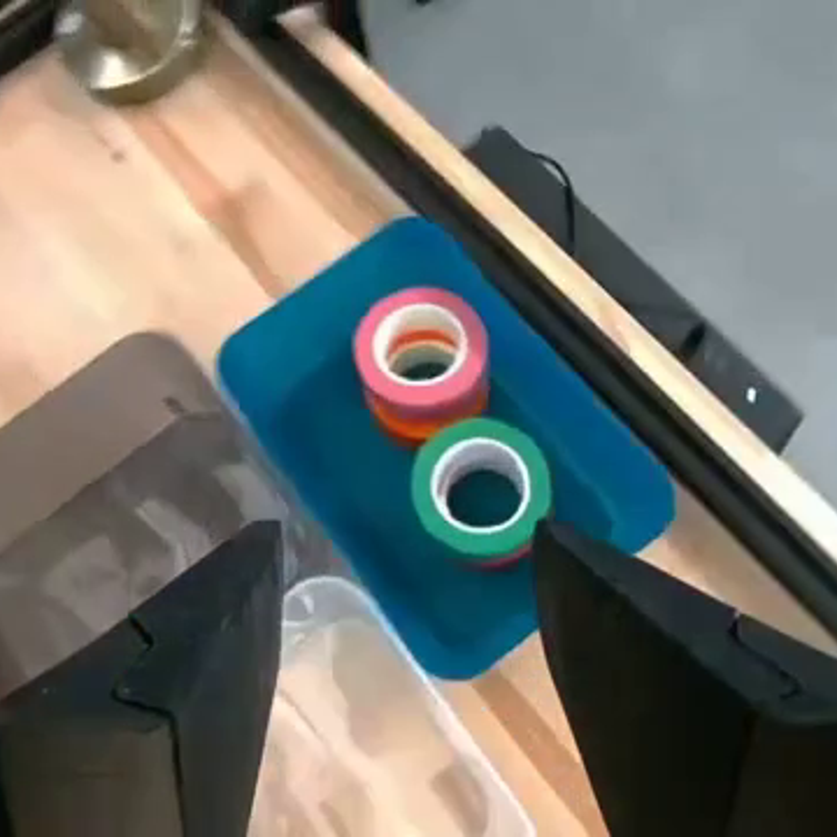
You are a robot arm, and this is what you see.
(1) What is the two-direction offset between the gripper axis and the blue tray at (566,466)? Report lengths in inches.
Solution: To line the gripper up with the blue tray at (566,466) in its own frame, it should move 3.9 inches to the right and 3.9 inches down.
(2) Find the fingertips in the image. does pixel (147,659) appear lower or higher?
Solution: In the image, pixel (147,659) appears lower than the fingertips.
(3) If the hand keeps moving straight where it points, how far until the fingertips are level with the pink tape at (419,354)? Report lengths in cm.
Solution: 27.5 centimetres or so.
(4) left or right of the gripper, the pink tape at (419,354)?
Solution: For the pink tape at (419,354), it's right.
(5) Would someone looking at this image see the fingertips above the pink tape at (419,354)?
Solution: No.
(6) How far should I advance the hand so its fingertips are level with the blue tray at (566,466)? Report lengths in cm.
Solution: About 24.8 centimetres along the axis.
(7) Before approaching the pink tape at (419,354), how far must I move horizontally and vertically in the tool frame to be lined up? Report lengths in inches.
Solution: You'd move 1.0 inches to the right and 1.9 inches down.
